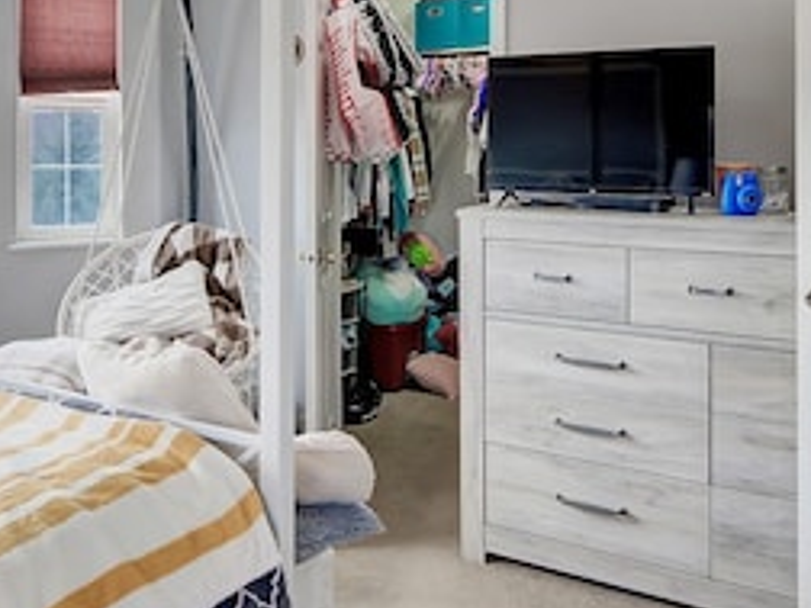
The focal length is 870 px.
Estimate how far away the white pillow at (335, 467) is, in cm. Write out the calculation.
Opposite edges: (293, 467), (374, 467)
Actual span ≈ 16.9 cm
Apparent span = 374 - 293 = 81 px
Distance from the camera = focal length × actual span / apparent span = 870 × 16.9 / 81 = 181.5 cm
